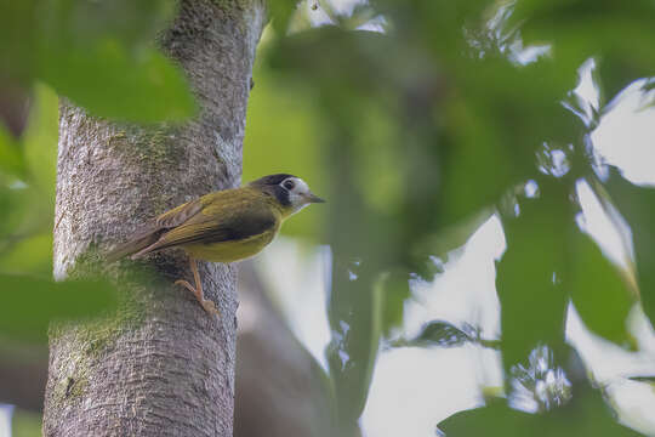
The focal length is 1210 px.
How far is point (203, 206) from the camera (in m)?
0.515
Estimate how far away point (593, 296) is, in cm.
33.5
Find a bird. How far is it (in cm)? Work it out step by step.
Position in the image: (221, 225)
Edge pixels: (109, 261), (311, 191)
Span in pixels = sqrt((311 - 109)**2 + (261 - 191)**2) = 214 px
Actual span ~ 9.7 cm
Distance from the camera = focal length * actual span / span in pixels = 1210 * 9.7 / 214 = 54.8 cm
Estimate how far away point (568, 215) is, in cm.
32.6
